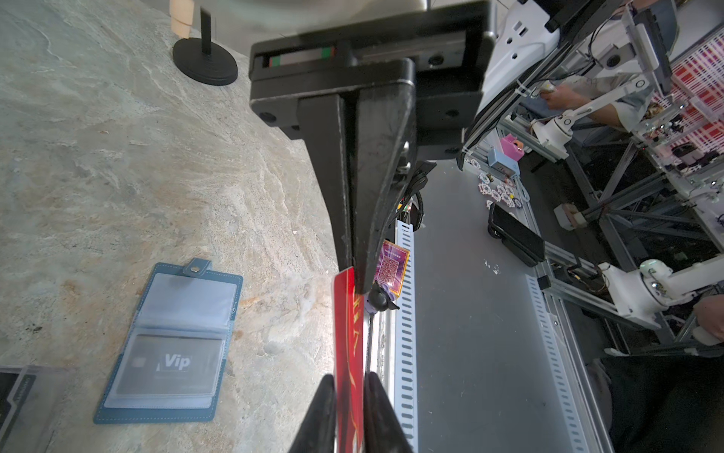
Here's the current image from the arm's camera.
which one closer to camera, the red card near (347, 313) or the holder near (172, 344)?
Going with the red card.
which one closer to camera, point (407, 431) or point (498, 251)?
Going with point (407, 431).
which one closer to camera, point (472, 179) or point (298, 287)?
Going with point (298, 287).
